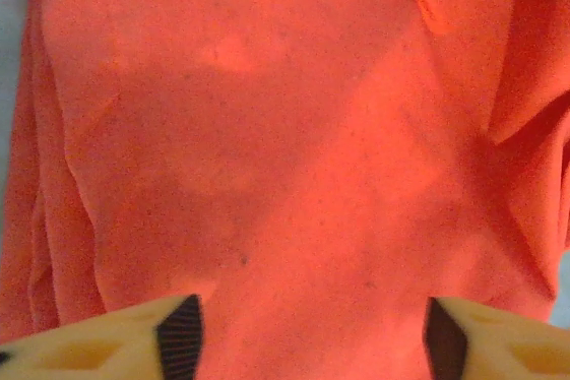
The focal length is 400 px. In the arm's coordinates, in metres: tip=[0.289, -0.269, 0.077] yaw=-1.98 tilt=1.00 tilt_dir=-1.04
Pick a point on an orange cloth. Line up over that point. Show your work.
Orange cloth: pixel (320, 126)
Where the gripper would land: (209, 281)
Gap right in the image ≈ 0.056 m
Gap up in the image ≈ 0.070 m
Image right, in the arm's axes = (cos(yaw), sin(yaw)) = (cos(-1.98), sin(-1.98)) = (-0.398, -0.917)
Image up, in the arm's axes = (-sin(yaw), cos(yaw)) = (0.917, -0.398)
Move = gap right × image right + gap up × image up = 0.056 × (-0.398, -0.917) + 0.070 × (0.917, -0.398) = (0.042, -0.079) m
New position = tip + move = (0.289, -0.269) + (0.042, -0.079) = (0.331, -0.348) m
Length of the move = √(0.042² + (-0.079)²) = 0.089 m
Lined up before moving (within 0.02 m)? 0.089 ≥ 0.02, so no
